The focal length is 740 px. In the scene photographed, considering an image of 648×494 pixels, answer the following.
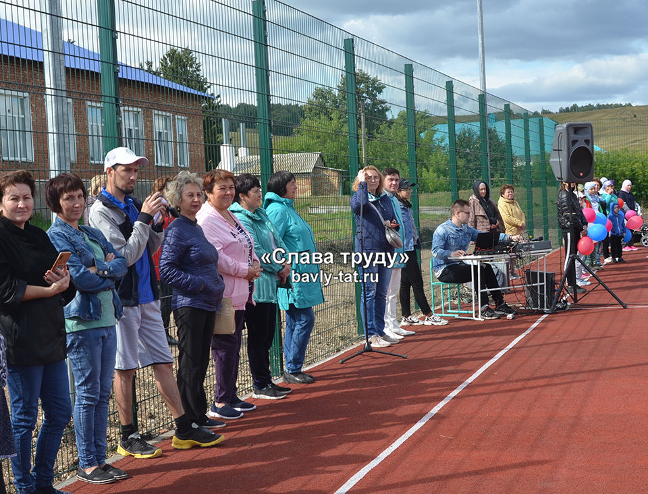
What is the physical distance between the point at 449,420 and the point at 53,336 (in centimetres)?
315

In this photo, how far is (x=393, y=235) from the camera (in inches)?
349

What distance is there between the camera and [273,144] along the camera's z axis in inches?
300

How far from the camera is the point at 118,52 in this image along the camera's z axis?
5508 mm

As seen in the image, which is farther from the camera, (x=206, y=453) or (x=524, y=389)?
(x=524, y=389)

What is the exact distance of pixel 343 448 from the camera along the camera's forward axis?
5270 mm

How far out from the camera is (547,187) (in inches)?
863

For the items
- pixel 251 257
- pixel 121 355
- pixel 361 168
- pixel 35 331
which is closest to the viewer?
pixel 35 331

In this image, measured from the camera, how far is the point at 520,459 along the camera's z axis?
484cm

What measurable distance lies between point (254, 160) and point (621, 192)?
16010 millimetres

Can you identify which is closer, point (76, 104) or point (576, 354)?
point (76, 104)

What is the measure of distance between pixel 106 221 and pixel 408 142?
7.31 m

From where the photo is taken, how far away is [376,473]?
15.5 feet

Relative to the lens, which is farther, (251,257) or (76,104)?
(251,257)

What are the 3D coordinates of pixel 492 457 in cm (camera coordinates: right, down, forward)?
(111, 139, 491)

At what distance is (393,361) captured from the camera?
8227mm

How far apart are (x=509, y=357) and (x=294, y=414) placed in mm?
2938

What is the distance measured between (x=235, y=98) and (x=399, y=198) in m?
3.54

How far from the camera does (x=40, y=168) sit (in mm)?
4672

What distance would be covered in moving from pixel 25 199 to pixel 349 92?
20.4 ft

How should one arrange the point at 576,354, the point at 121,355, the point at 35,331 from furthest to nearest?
the point at 576,354 → the point at 121,355 → the point at 35,331

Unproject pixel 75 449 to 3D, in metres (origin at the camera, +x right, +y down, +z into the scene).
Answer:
(-1.89, 1.54, 5.65)

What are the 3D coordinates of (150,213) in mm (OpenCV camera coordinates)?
(-1139, -219, 4871)
